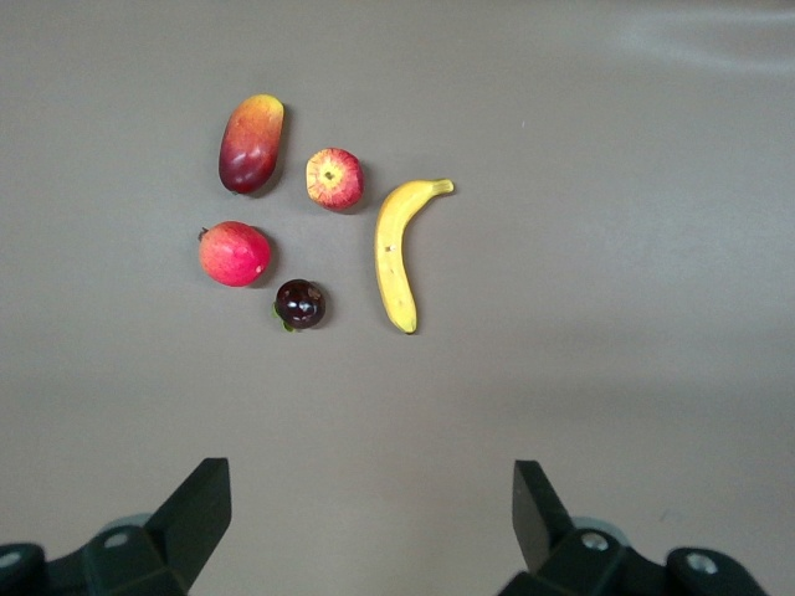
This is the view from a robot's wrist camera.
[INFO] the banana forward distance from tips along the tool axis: 0.420 meters
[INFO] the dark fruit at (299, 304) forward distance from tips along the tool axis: 0.407 meters
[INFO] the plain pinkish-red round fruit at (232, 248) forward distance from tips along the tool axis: 0.395 meters
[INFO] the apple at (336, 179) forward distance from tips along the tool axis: 0.395 meters
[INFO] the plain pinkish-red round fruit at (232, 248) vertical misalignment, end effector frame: 0.090 meters up
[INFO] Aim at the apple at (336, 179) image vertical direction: up
